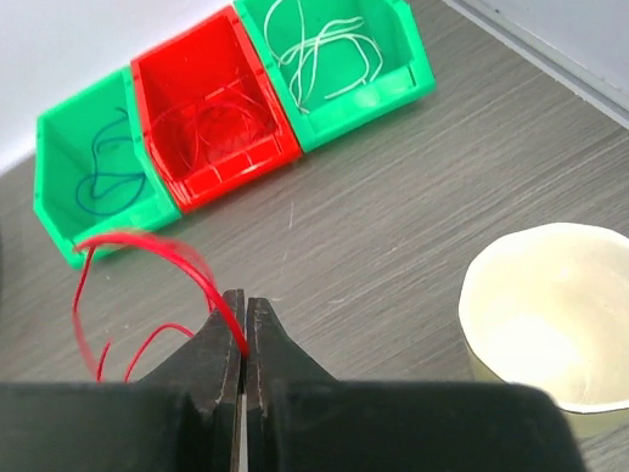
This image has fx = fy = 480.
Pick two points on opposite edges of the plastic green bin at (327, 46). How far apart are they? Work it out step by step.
Real size ~ 12.0 cm
Endpoints: (269, 74), (409, 7)
Apparent size = sqrt((409 - 269)**2 + (74 - 7)**2) = 155 px
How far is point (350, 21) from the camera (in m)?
0.49
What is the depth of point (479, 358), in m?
0.20
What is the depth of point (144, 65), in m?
0.49
